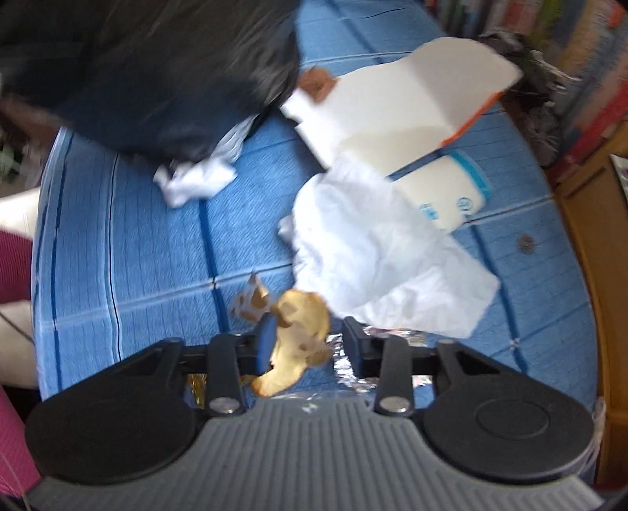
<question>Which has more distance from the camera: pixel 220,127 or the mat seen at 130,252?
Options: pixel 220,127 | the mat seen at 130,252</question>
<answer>the mat seen at 130,252</answer>
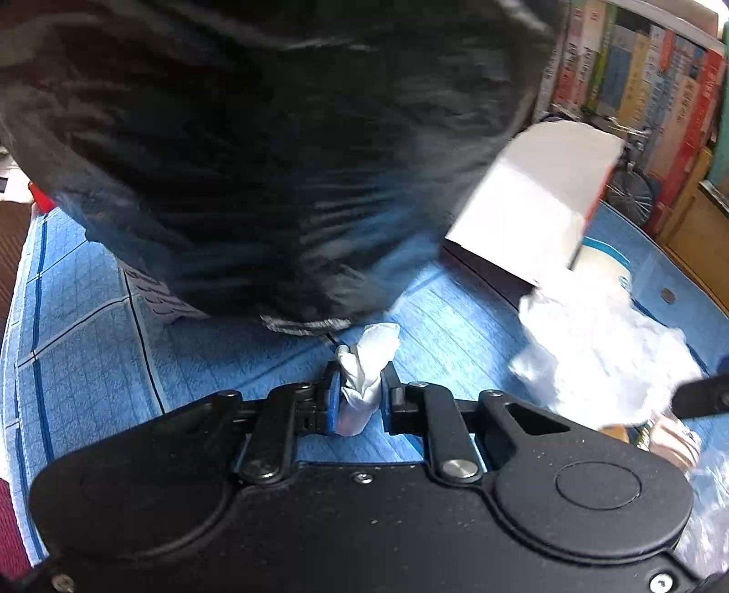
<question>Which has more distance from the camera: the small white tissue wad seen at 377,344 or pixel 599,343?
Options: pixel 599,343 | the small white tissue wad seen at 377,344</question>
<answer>pixel 599,343</answer>
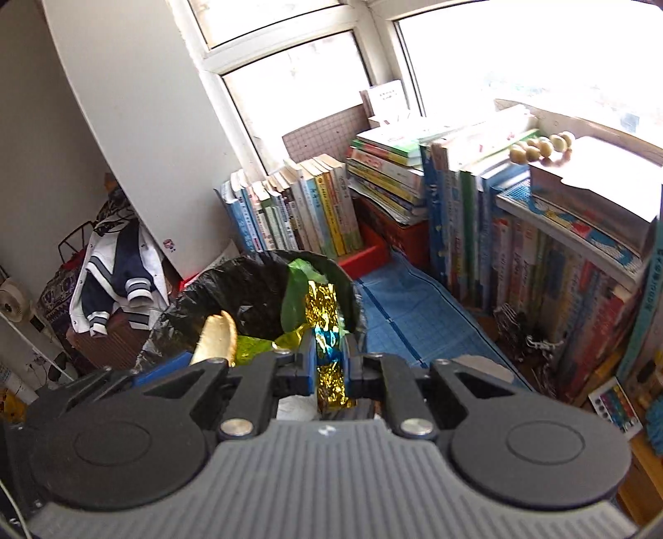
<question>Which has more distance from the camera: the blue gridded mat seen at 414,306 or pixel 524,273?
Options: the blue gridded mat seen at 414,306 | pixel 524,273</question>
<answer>the blue gridded mat seen at 414,306</answer>
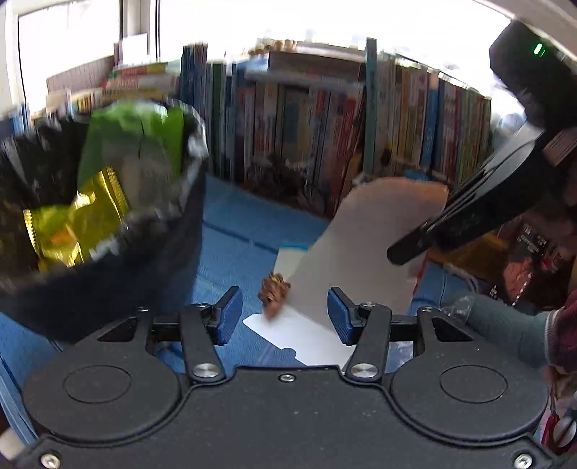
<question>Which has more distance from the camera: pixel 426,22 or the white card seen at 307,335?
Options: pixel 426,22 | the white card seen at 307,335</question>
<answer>pixel 426,22</answer>
